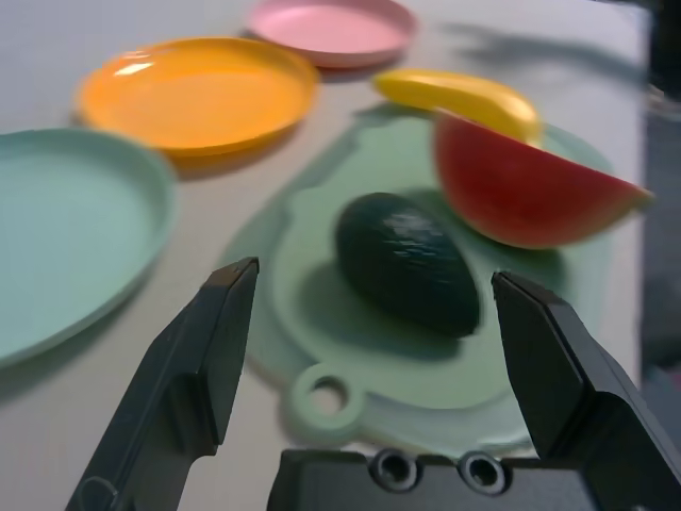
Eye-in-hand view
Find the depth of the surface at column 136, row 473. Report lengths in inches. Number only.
2.5
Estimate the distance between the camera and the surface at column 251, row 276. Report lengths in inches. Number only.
4.7
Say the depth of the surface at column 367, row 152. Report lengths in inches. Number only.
13.4
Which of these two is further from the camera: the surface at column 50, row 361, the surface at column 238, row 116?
surface at column 238, row 116
